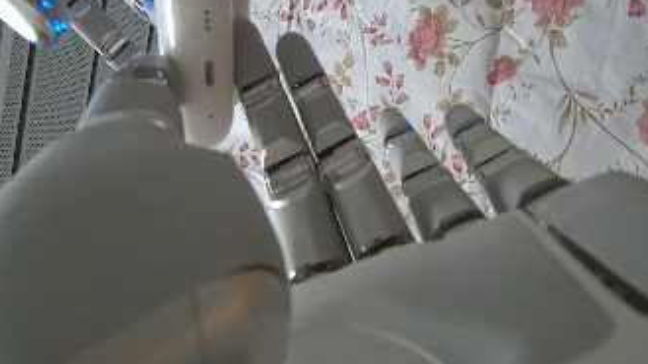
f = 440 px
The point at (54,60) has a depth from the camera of 131.0 cm.
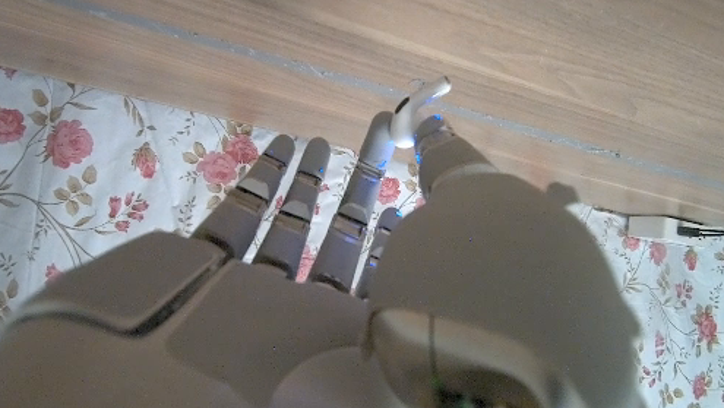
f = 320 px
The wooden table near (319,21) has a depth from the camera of 21.7 cm.
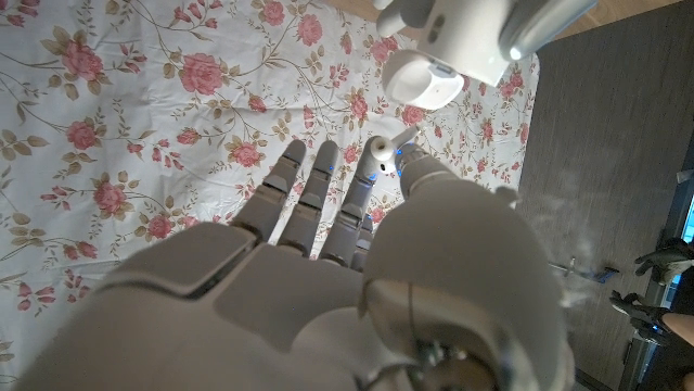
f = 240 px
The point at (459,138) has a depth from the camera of 89.4 cm.
